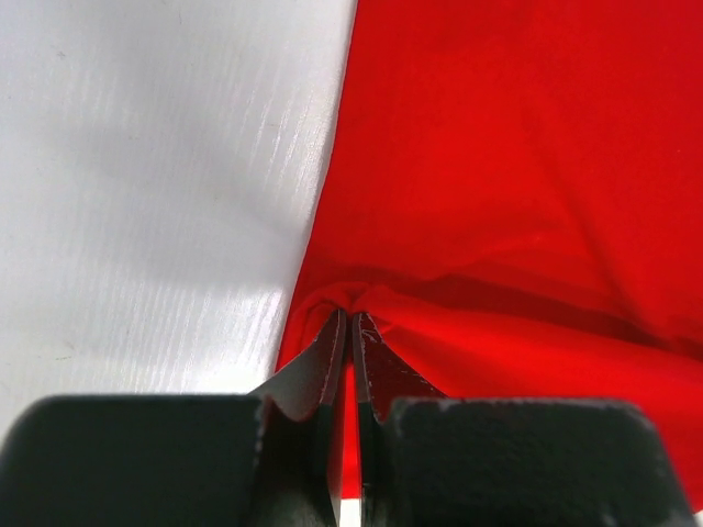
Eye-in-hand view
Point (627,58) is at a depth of 5 inches.
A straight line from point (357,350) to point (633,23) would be 5 inches long.
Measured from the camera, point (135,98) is 5 inches away.
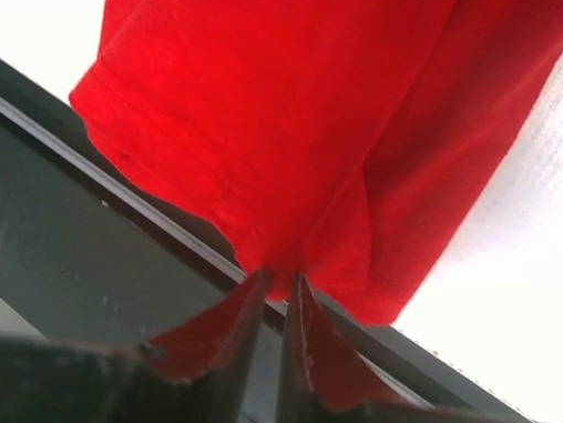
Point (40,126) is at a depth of 8 inches.
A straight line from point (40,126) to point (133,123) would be 3 inches long.
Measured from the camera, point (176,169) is 6 inches away.
